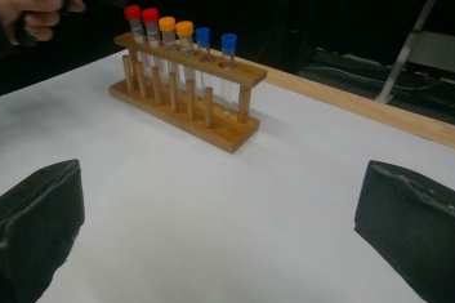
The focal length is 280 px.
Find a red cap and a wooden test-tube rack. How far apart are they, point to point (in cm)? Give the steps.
Red cap: pixel (130, 16), depth ≈ 36.7 cm
Wooden test-tube rack: pixel (191, 112), depth ≈ 37.0 cm
Offset in the image plane ≈ 15.0 cm
Depth offset = 37.0 − 36.7 = 0.3 cm
Total distance = √(offset in the image plane² + depth offset²) = √(15.0² + 0.3²) = 15.0 cm
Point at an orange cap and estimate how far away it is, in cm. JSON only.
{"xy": [183, 26], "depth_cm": 33.8}
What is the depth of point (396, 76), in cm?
143.2
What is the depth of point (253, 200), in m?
0.294
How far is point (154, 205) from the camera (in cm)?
29.1
